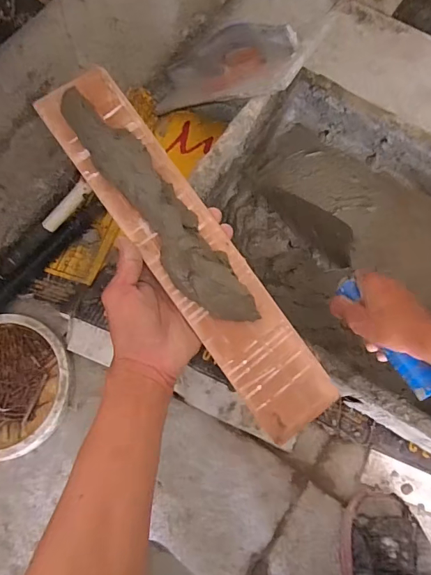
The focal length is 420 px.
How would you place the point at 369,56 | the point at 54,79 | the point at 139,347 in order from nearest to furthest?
the point at 139,347 → the point at 54,79 → the point at 369,56

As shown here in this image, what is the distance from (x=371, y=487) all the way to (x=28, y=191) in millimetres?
628

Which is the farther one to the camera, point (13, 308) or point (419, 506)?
point (13, 308)

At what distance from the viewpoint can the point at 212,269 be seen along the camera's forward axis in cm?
37.2

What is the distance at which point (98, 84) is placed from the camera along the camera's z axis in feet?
1.35

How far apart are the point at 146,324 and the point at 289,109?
1.623ft

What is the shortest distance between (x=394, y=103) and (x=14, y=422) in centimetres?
80.7

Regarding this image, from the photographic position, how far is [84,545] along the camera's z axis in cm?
29.3

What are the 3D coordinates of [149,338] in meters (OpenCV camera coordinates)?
(-0.058, 0.044, 0.367)

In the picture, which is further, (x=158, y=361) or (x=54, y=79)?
(x=54, y=79)

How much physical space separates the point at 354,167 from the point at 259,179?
157 millimetres

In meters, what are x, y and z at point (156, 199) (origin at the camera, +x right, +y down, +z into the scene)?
(-0.053, -0.079, 0.377)

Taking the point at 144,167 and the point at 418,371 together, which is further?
the point at 418,371

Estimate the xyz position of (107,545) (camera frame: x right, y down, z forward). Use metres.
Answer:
(-0.076, 0.182, 0.296)

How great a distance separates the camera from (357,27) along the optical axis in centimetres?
80.8

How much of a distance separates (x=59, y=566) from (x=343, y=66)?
0.84 meters

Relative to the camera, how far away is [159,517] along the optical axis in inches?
21.67

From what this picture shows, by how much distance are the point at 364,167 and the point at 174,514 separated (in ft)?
1.92

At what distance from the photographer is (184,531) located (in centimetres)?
54.7

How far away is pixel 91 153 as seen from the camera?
39.6cm

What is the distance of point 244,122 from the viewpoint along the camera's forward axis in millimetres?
560

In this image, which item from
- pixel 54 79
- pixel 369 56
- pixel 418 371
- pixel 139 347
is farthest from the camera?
pixel 369 56

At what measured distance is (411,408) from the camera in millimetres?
491
